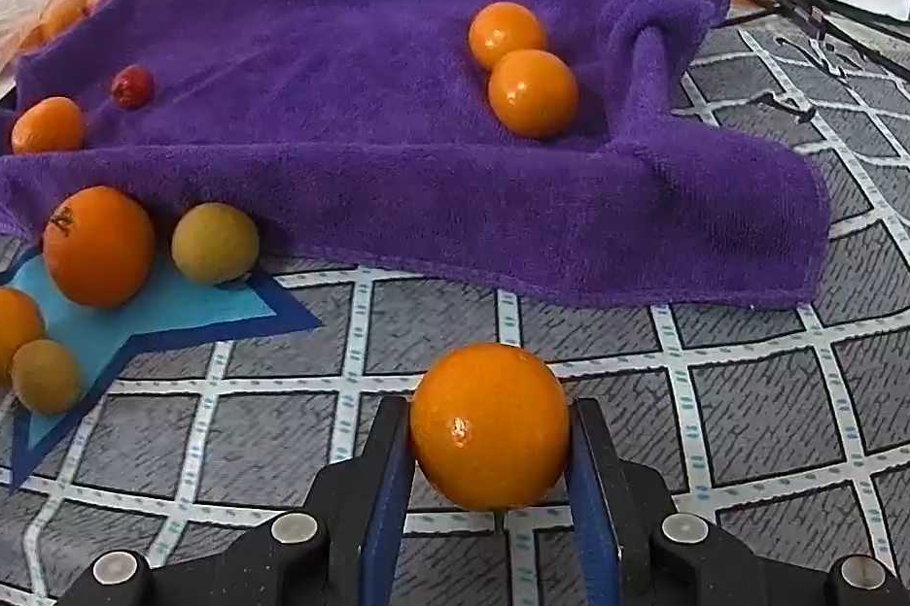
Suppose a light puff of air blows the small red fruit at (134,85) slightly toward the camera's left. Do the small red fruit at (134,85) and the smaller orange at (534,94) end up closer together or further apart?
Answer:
Further apart
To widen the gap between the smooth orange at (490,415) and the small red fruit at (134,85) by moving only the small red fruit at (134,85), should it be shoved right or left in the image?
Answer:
Left
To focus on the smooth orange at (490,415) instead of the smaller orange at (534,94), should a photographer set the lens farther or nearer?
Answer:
Nearer
